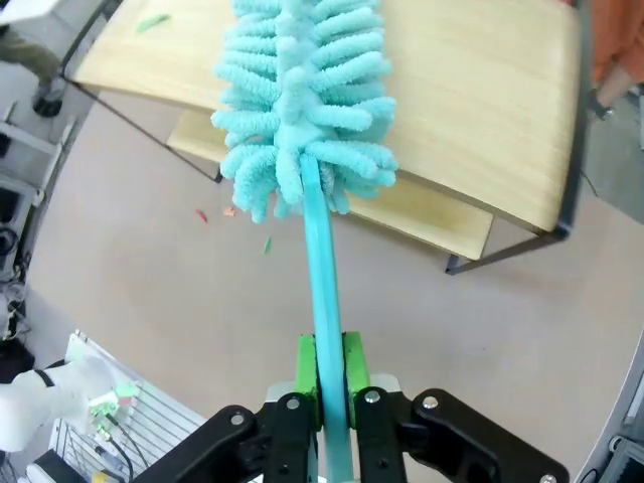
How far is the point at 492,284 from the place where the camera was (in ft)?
1.514

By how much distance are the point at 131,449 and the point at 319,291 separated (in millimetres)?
785

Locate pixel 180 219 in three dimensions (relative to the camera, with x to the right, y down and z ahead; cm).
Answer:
(-21.4, -5.3, 55.6)

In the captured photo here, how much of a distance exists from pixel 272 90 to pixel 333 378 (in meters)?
0.103

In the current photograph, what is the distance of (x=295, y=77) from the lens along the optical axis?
116mm

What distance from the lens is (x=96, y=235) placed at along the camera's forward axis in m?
0.587

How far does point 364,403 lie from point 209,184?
0.508 meters

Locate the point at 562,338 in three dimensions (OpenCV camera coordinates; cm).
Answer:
(34.4, 11.9, 41.8)

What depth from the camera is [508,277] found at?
456mm

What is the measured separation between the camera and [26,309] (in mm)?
1571

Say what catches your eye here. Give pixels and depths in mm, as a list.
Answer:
- top board (473, 112): 155 mm
- duster (303, 101): 119 mm

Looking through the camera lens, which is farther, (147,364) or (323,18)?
(147,364)

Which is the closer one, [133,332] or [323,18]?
[323,18]

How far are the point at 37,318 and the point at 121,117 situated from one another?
156.5 cm

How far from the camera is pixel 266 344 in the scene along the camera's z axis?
1.686 ft

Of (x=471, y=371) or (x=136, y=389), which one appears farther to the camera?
(x=136, y=389)

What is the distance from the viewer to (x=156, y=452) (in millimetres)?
643

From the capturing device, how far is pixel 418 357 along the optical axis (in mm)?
481
